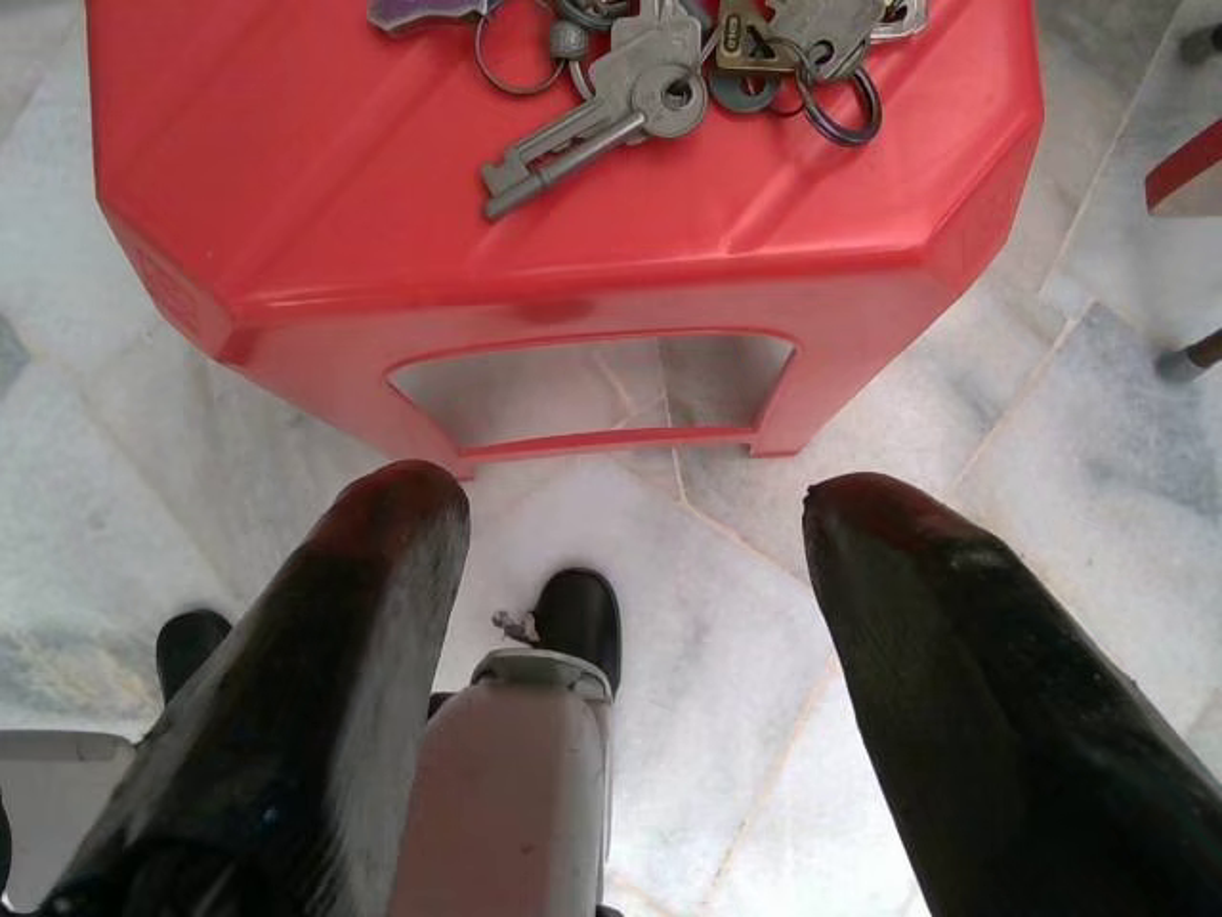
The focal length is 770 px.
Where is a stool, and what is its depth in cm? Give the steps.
Position in the image: (287, 172)
Endpoints: (117, 237), (1005, 237)
Apparent span = 1005 − 117 = 888 px
True span ≈ 25.3 cm
Distance from the camera = focal length × true span / apparent span = 770 × 25.3 / 888 = 21.9 cm
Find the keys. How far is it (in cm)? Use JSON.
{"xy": [657, 56], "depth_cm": 19.2}
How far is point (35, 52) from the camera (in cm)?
68.1
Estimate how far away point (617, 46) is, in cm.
19.1
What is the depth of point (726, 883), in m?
0.624
